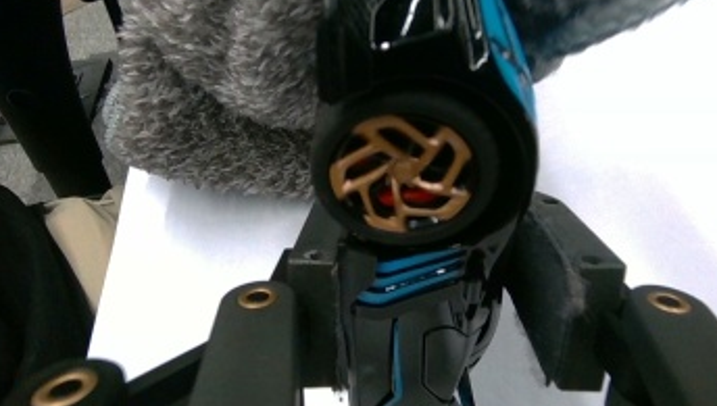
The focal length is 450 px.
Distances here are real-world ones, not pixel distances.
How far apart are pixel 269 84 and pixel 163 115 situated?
0.056 m

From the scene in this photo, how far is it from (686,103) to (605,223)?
0.324 feet

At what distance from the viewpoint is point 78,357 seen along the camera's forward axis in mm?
260

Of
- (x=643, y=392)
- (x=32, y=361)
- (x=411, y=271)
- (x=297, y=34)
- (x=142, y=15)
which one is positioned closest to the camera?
(x=643, y=392)

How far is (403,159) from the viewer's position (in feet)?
0.230

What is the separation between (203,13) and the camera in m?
0.149

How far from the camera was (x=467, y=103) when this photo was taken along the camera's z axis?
0.065 meters

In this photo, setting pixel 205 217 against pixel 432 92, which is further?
pixel 205 217

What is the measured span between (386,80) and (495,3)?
0.067 feet

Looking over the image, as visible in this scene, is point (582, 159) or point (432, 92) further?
point (582, 159)

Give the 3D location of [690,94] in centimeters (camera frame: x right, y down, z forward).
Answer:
(18.0, -5.9, 23.1)

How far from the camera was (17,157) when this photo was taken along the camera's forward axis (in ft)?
3.761

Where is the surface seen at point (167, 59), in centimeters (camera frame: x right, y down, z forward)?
(-6.9, -5.2, 16.8)

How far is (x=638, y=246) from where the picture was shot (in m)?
0.183

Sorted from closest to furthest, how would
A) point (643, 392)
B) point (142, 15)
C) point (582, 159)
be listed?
1. point (643, 392)
2. point (142, 15)
3. point (582, 159)

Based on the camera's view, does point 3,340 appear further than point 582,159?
Yes

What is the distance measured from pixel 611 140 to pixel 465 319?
0.571 ft

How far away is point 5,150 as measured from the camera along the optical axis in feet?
3.807

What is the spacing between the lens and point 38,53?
1.226ft

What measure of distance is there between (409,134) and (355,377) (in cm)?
5.1

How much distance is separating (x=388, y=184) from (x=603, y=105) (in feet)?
0.677

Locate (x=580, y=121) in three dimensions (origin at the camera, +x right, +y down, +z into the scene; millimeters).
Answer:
(114, -42, 224)

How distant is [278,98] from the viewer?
0.505ft
